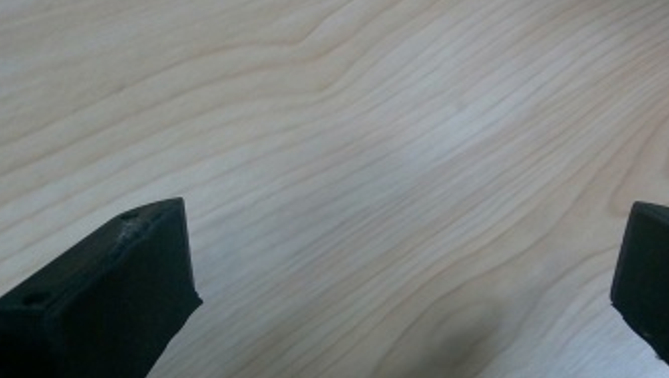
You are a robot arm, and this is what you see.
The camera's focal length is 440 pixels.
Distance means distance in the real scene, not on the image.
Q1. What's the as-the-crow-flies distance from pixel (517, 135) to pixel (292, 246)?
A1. 8.8 cm.

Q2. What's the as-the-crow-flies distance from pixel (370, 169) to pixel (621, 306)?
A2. 8.4 cm.

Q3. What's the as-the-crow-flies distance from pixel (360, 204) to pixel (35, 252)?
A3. 9.9 cm.

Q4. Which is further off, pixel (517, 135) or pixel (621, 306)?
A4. Pixel (517, 135).

